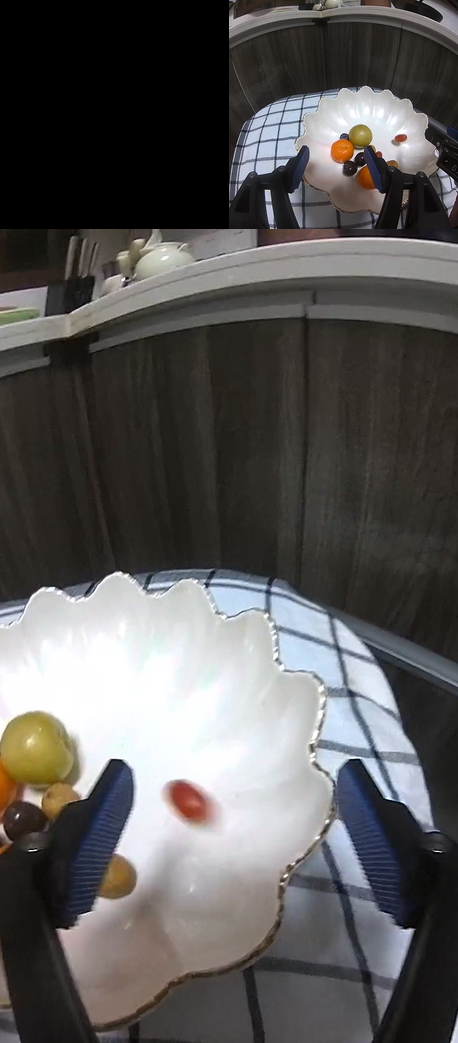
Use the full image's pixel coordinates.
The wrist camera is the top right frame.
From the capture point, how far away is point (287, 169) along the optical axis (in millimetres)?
65

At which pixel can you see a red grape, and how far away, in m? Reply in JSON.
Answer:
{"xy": [400, 138], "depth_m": 0.209}

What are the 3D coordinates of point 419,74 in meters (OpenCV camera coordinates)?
(0.296, -0.156, 0.324)

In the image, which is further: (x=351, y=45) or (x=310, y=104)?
(x=351, y=45)

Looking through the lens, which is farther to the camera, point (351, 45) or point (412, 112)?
point (351, 45)

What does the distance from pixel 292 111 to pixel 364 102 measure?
217mm

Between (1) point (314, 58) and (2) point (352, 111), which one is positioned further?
(1) point (314, 58)

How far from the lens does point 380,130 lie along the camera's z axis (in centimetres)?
26.0

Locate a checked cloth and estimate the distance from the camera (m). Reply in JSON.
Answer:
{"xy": [270, 127], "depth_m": 0.260}

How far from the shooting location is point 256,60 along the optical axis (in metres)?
0.26

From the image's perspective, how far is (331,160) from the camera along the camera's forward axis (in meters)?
0.20

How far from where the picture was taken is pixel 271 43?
0.910ft

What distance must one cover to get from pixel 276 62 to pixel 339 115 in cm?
34.4

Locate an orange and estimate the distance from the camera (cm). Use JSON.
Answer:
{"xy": [342, 151], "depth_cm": 18.5}

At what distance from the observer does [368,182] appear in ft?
0.47

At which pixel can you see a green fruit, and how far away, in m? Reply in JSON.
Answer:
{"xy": [360, 136], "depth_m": 0.198}

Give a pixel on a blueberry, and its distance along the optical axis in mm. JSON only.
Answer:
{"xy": [344, 136], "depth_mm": 230}

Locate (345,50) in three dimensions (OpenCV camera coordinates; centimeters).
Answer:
(1.3, -30.4, 45.2)

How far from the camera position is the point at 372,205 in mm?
112

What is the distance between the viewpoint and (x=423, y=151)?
178 millimetres

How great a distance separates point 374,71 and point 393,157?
369 millimetres

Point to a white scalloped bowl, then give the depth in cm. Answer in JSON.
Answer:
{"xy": [373, 109], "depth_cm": 28.6}

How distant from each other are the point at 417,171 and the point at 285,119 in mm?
357
